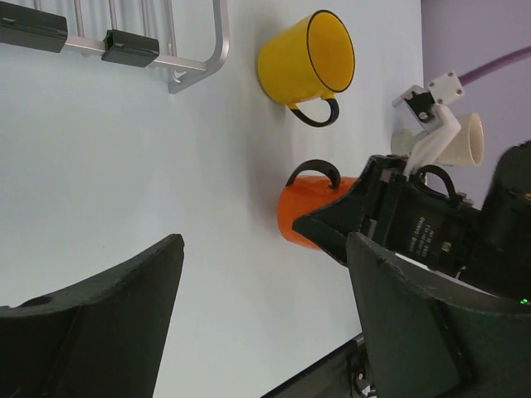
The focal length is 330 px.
Prompt: Pulling a blind down over this picture from the top, which disappears first: the orange mug or the yellow cup?
Response: The yellow cup

Prompt: Is it false that the dish rack seen at <26, 26> sits left of the photo's centre?
Response: No

Prompt: Looking at this photo directly, which side of the picture is the dish rack seen at <26, 26> on, left or right?
Response: Left

